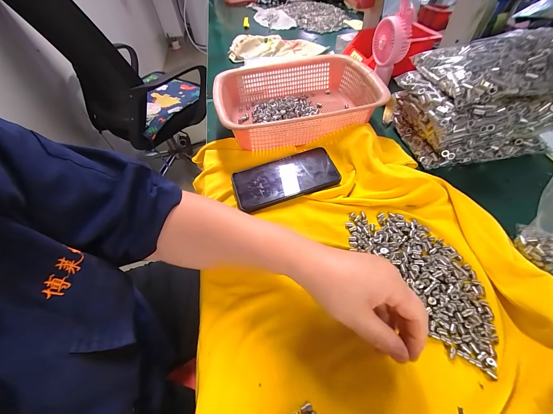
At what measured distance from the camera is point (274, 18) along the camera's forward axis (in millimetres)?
941

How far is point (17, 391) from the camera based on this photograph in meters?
0.142

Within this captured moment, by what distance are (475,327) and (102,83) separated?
1522mm

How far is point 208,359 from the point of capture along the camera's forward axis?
9.34 inches

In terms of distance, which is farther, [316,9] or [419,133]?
[316,9]

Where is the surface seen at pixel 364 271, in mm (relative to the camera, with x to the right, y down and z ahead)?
(74, 55, 197)

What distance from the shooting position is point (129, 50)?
1.215 meters

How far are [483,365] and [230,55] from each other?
84.6cm

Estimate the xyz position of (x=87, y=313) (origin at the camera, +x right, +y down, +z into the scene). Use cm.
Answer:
(-14.8, 8.3, 18.3)

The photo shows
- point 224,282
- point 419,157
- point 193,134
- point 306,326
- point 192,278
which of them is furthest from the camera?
point 193,134

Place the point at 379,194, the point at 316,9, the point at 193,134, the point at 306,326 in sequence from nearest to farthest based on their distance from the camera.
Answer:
1. the point at 306,326
2. the point at 379,194
3. the point at 316,9
4. the point at 193,134

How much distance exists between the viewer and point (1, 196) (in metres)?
0.136

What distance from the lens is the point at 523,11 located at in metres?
0.641

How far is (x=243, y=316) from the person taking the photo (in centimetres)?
26.2

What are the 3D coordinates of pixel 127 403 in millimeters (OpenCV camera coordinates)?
(-131, 172, 205)

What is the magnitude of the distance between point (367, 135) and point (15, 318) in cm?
42.1

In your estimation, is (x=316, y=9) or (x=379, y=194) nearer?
(x=379, y=194)

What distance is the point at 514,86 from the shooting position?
0.978 feet

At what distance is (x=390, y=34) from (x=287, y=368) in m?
0.551

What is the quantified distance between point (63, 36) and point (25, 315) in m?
1.141

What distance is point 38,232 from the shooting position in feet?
0.506

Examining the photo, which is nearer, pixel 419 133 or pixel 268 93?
pixel 419 133
